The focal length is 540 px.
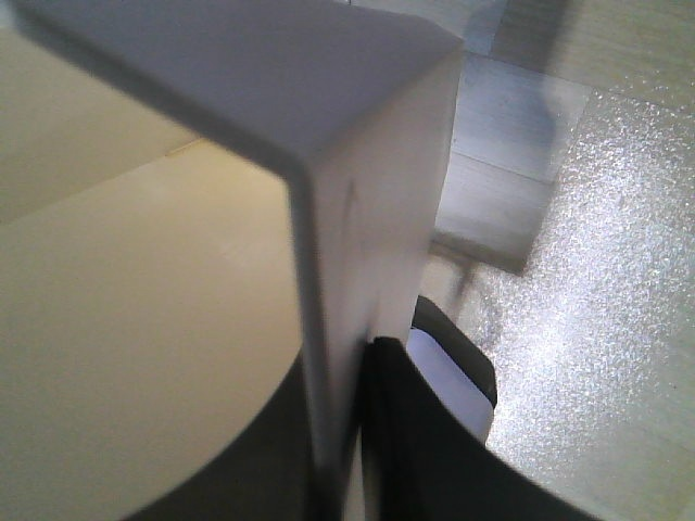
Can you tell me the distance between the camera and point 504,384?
0.784 m

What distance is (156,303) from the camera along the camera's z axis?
0.322 m

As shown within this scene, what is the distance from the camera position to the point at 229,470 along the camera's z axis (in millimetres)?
68

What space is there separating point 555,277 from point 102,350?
1.794 feet

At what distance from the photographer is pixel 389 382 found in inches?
3.66

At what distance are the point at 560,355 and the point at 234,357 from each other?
1.644 ft

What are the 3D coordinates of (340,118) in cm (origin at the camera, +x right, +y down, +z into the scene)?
(-0.1, -1.8, 7.7)

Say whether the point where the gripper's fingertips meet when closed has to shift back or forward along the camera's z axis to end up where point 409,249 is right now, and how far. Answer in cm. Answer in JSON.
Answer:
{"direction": "forward", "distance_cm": 4.8}

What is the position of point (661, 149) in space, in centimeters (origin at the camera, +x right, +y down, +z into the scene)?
(35.1, -10.6, 60.6)

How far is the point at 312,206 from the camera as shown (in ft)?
0.220

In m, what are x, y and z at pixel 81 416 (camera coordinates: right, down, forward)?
(-0.117, 0.076, 0.237)

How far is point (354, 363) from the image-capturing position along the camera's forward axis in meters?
0.104

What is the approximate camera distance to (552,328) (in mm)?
672

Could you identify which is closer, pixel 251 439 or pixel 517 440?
pixel 251 439

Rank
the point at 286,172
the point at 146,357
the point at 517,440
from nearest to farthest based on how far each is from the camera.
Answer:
the point at 286,172 → the point at 146,357 → the point at 517,440

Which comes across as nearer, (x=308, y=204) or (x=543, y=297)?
(x=308, y=204)

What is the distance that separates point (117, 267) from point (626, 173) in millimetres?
545

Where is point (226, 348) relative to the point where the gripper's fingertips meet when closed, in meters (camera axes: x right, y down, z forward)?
(-0.069, 0.030, 0.186)

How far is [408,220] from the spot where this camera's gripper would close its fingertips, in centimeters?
5.0

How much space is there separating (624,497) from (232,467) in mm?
969

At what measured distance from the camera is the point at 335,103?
8.2 centimetres

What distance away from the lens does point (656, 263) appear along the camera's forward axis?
2.046 ft

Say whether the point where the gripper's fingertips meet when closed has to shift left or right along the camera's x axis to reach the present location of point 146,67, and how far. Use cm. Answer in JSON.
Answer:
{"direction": "left", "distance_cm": 2.8}

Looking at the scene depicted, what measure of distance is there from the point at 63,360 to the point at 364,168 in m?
0.233

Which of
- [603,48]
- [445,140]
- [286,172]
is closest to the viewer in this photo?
[286,172]

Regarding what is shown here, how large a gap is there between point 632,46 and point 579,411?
45.3 cm

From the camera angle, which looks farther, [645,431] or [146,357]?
[645,431]
